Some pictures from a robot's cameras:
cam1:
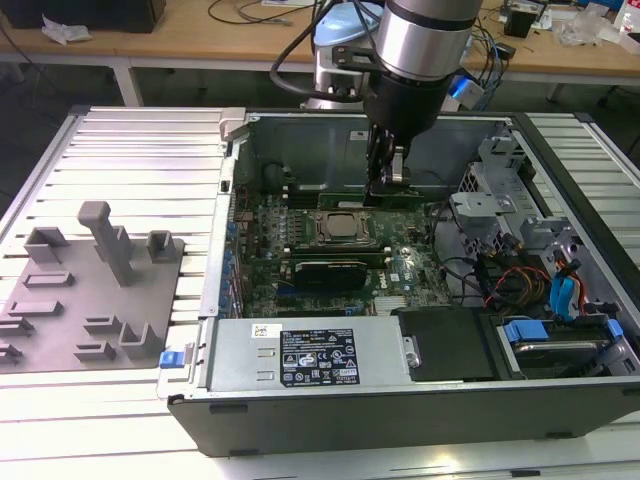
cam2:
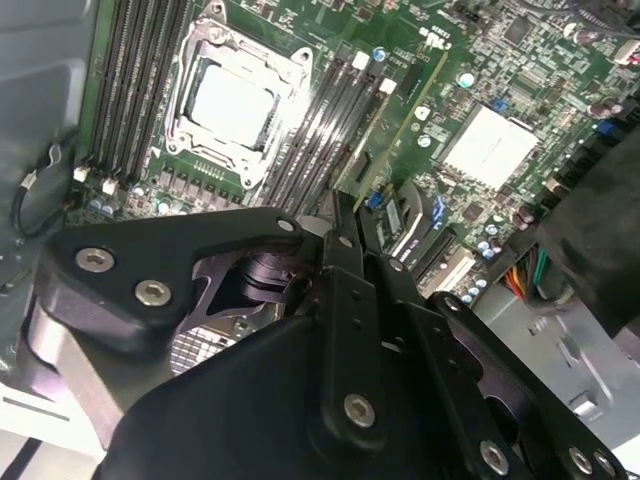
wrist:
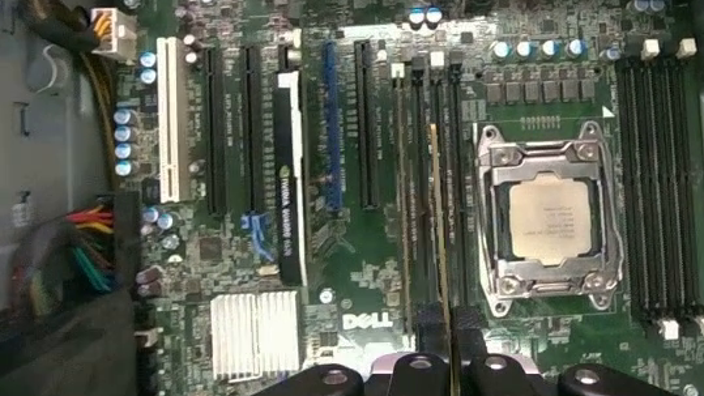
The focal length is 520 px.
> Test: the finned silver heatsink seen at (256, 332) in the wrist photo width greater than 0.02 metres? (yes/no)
Yes
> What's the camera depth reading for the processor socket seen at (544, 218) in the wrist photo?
It's roughly 0.276 metres from the lens.
